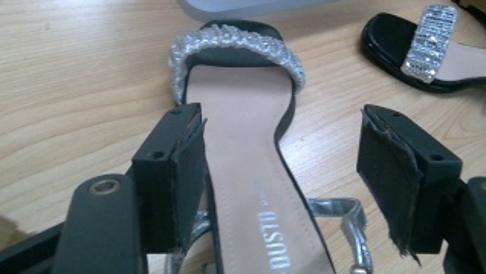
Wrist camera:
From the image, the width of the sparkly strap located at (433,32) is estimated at 1.2 in.
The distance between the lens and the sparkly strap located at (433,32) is 12.2 in.
